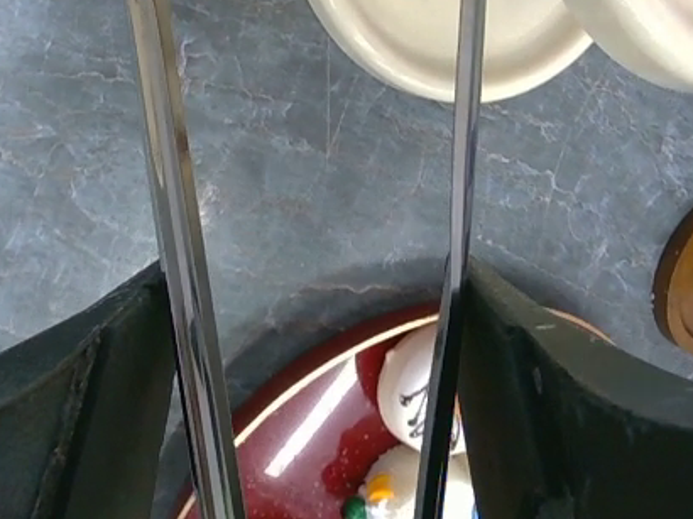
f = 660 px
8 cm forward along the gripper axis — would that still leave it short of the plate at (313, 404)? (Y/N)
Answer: N
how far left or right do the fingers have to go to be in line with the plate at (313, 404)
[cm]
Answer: left by 0.2 cm
